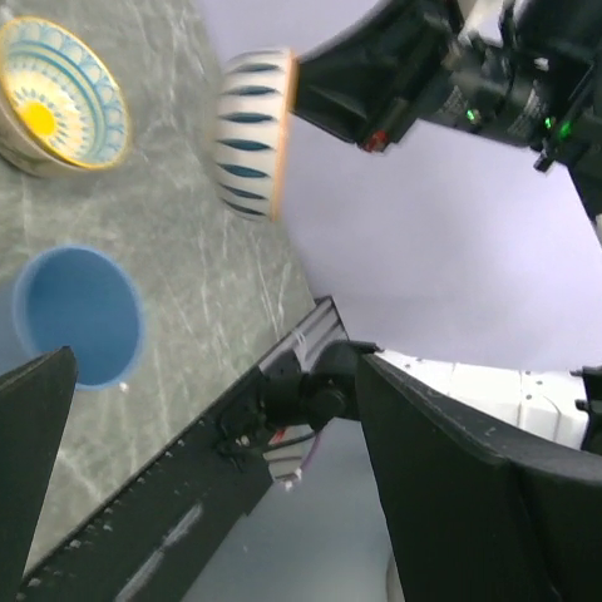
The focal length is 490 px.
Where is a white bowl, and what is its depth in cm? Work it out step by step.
Position in the image: (257, 88)
Edge pixels: (240, 215), (262, 50)
Size in pixels = √((262 - 240)² + (215 - 50)²) = 166 px
Actual size ≈ 9.6 cm
Depth = focal length · actual size / size in pixels = 490 · 9.6 / 166 = 28.3 cm
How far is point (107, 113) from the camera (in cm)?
43.8
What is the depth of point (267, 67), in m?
0.275
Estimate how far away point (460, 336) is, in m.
0.760
